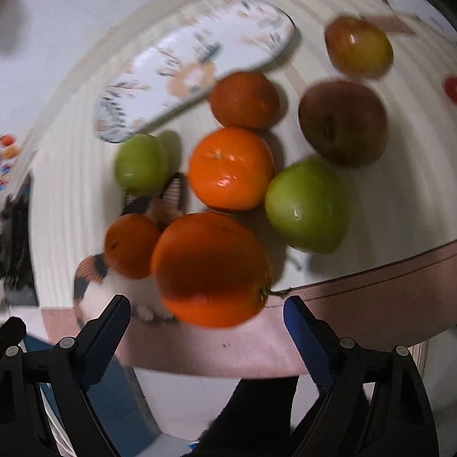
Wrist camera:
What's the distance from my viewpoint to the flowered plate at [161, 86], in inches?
Estimated at 8.1 in.

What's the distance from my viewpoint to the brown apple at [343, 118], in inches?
Estimated at 3.6 in.

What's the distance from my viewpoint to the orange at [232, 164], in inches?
Estimated at 5.1 in.

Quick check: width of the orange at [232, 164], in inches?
About 2.3 in across.

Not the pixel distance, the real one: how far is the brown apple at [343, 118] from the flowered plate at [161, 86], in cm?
Just about 20.6 cm.

